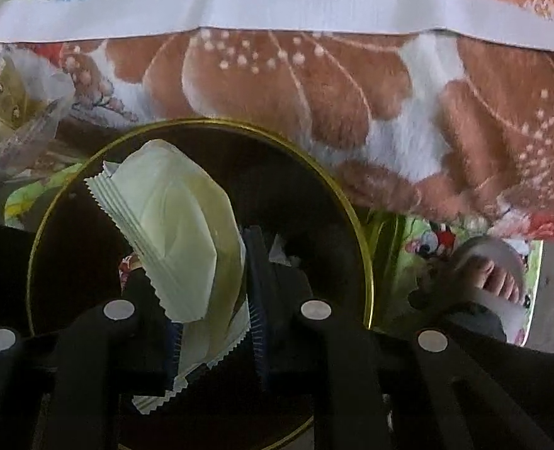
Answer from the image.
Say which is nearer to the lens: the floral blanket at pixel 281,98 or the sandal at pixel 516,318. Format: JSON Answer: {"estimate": "floral blanket"}
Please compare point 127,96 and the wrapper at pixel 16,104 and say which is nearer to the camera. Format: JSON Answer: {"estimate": "wrapper at pixel 16,104"}
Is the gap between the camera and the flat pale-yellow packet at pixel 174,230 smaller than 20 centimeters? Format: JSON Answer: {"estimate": true}
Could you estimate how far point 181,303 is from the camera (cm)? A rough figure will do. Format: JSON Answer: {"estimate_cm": 8}
